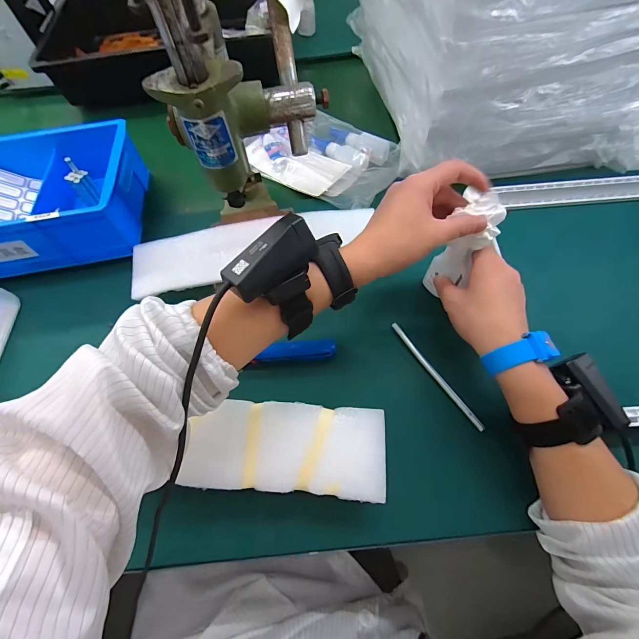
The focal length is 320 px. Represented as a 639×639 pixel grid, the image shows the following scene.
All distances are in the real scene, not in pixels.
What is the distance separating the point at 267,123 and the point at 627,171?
1.702 feet

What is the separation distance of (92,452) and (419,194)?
0.991ft

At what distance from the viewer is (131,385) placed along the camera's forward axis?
207 millimetres

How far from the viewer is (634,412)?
35.3 cm

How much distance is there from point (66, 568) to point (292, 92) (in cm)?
35.0

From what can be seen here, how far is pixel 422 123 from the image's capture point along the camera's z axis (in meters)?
0.42

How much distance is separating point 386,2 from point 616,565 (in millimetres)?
609

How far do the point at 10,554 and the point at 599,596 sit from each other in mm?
394

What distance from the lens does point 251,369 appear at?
38.5cm

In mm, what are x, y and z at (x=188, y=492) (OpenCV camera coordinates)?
(-130, 172, 318)

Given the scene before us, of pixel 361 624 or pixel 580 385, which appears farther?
pixel 361 624

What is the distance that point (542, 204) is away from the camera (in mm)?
466

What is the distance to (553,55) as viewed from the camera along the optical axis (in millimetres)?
341

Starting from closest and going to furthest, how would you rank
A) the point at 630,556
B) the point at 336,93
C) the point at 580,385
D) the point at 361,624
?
the point at 630,556, the point at 580,385, the point at 361,624, the point at 336,93

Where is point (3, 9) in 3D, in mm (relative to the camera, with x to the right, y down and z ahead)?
(-517, -507, 517)

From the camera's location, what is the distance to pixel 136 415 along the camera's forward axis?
21.8 cm

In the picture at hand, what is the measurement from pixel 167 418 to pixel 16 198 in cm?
51.2

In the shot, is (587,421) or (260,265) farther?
(587,421)

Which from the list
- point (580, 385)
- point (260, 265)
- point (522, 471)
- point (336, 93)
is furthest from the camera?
point (336, 93)

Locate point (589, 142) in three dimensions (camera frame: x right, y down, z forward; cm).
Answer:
(36.9, -24.3, 45.0)

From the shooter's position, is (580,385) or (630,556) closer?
(630,556)

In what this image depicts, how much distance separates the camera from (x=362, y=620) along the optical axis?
372 mm

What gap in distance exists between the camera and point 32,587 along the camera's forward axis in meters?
0.15
